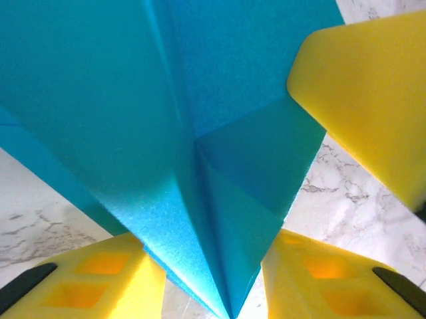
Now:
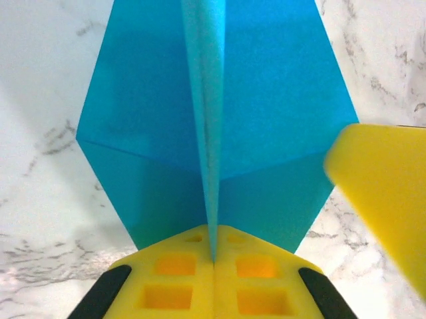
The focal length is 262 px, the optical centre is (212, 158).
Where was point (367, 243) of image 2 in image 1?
[368, 196]
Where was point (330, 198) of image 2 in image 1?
[329, 147]
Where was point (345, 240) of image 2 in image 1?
[346, 193]
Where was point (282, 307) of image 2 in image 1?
on the gripper
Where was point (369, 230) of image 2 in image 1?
[369, 182]
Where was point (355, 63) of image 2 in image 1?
out of view
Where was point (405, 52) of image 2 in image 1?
out of view
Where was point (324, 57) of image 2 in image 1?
out of view
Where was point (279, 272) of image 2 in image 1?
on the gripper
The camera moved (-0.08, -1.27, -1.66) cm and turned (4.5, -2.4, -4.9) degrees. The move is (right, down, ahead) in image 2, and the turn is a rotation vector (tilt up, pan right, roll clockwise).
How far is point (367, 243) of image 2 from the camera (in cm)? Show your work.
In image 1: (368, 196)
Lens distortion: small
Corrected for the turn = (368, 196) rotated by (-4.5, 2.4, 4.9) degrees = (381, 233)
Shift in x = 381 - 367 = 14 px
Pixels from centre = 381 - 212 = 169 px
Depth = (focal length · move right - pixels from centre · move ahead) / shift = (262 · (-0.08) - 169 · (-1.66)) / 14 = (-20.96 - (-280.54)) / 14 = 259.58 / 14 = 18.5 cm
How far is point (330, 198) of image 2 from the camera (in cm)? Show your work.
In image 1: (329, 147)
Lens distortion: small
Corrected for the turn = (329, 147) rotated by (-4.5, 2.4, 4.9) degrees = (342, 178)
Shift in y = 178 - 198 = -20 px
Pixels from centre = 178 - 158 = 20 px
Depth = (focal length · move down - pixels from centre · move ahead) / shift = (262 · (-1.27) - 20 · (-1.66)) / (-20) = (-332.74 - (-33.2)) / (-20) = -299.54 / (-20) = 15.0 cm
